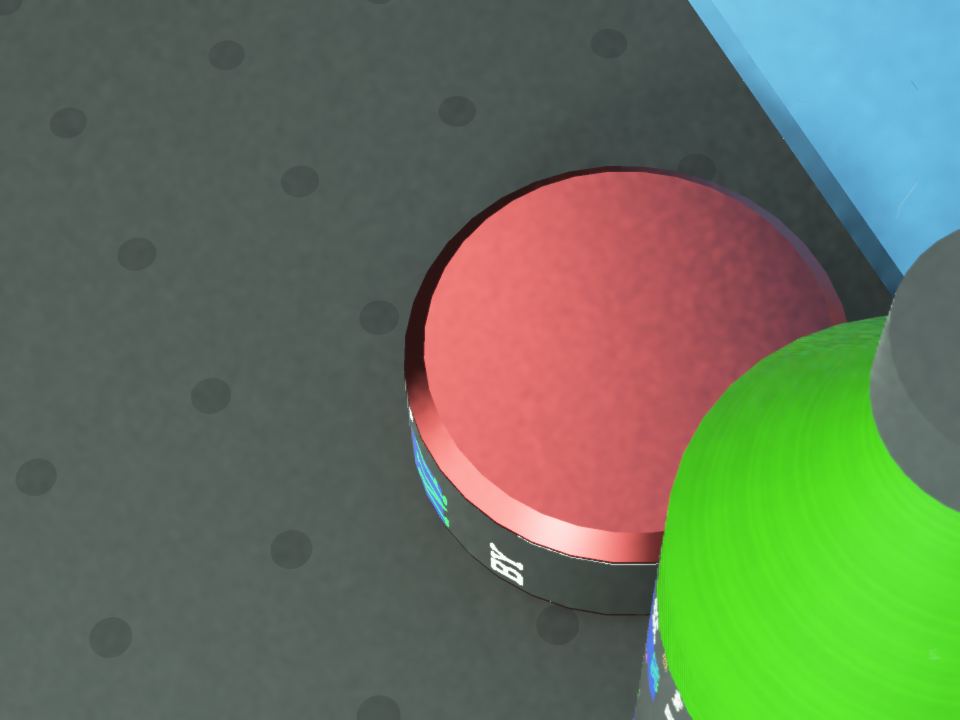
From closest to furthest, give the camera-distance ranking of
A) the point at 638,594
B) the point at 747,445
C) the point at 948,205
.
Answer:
the point at 747,445
the point at 638,594
the point at 948,205

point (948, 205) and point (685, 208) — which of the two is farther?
point (948, 205)

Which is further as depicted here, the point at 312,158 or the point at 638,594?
the point at 312,158

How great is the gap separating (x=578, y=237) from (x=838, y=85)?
0.082 meters

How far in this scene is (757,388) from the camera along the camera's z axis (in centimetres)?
25.3

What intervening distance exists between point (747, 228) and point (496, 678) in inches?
3.90

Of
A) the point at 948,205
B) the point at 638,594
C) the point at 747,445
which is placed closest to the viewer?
the point at 747,445

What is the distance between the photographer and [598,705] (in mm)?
374

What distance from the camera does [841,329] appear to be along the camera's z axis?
0.259 metres

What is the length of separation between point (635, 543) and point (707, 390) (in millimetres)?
33

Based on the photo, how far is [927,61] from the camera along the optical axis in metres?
0.430

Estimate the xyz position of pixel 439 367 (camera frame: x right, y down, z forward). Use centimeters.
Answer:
(-0.8, 0.1, 36.9)

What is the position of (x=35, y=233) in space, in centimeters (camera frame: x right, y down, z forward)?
(-9.6, -2.7, 42.6)

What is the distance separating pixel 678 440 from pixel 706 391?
0.011 metres

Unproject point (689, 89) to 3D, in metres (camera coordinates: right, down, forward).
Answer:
(0.047, -0.060, 0.441)

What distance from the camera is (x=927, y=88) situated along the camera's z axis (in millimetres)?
427

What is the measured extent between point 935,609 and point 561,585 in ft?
0.508

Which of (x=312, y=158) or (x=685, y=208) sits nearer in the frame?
(x=685, y=208)

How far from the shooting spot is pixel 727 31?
43.8 centimetres

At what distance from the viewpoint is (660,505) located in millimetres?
355

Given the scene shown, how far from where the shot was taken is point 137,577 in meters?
0.388

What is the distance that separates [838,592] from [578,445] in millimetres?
138

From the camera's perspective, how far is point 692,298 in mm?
375
